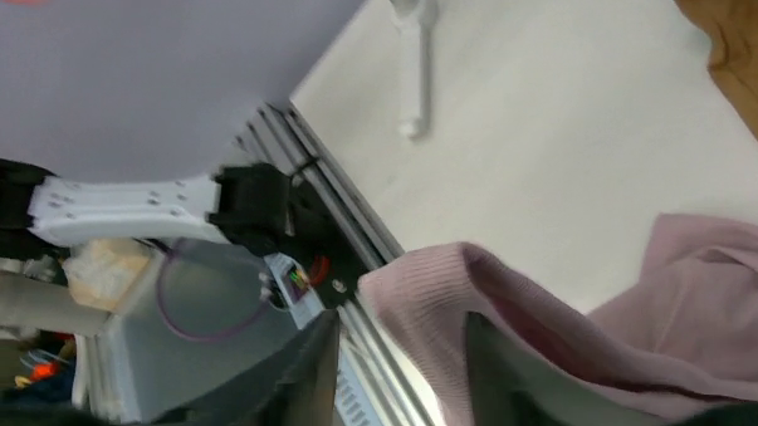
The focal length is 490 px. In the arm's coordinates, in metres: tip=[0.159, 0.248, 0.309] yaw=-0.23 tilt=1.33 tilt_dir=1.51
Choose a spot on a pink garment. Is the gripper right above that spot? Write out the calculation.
Pink garment: at (705, 333)
Where the gripper would land: (631, 402)
Error right in the image ≈ 0.062 m
Error up in the image ≈ 0.038 m
Image right, in the arm's axes = (cos(yaw), sin(yaw)) = (cos(-0.23), sin(-0.23)) = (0.974, -0.228)
Image up, in the arm's axes = (-sin(yaw), cos(yaw)) = (0.228, 0.974)
Move = error right × image right + error up × image up = 0.062 × (0.974, -0.228) + 0.038 × (0.228, 0.974) = (0.069, 0.023) m
Target = tip + move = (0.159, 0.248) + (0.069, 0.023) = (0.228, 0.271) m
Distance to move = √(0.069² + 0.023²) = 0.073 m
Lined up (within 0.02 m)? 0.073 ≥ 0.02, so no
